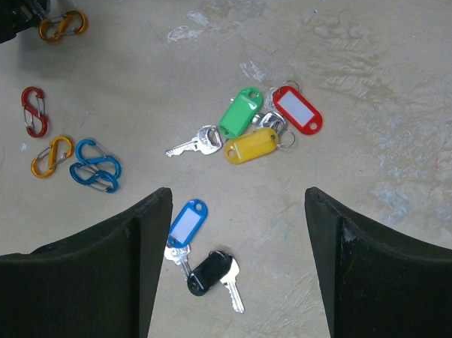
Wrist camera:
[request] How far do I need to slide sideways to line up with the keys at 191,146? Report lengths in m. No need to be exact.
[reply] left 0.04
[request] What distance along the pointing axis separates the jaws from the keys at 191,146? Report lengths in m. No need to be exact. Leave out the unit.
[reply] 0.10
